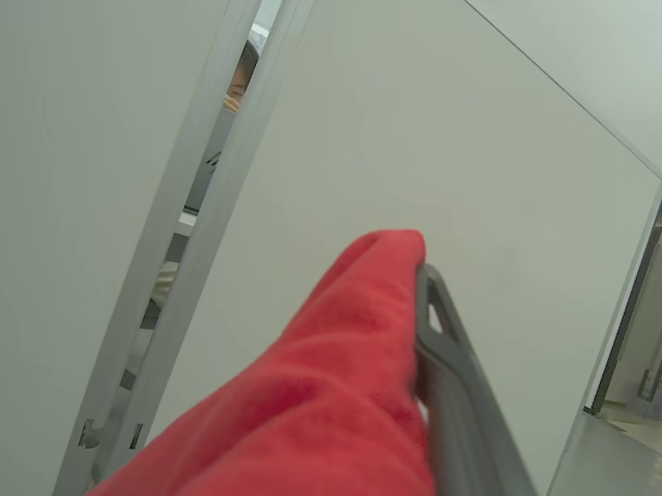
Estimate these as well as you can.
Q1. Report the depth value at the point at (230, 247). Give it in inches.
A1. 24.1 inches

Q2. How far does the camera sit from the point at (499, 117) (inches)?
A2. 28.6 inches

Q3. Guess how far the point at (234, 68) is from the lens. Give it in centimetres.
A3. 56.4 centimetres

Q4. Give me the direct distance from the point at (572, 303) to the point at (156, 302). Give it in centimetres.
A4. 80.4 centimetres

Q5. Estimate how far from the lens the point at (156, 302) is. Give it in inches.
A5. 24.3 inches

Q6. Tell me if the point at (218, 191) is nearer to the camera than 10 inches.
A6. no

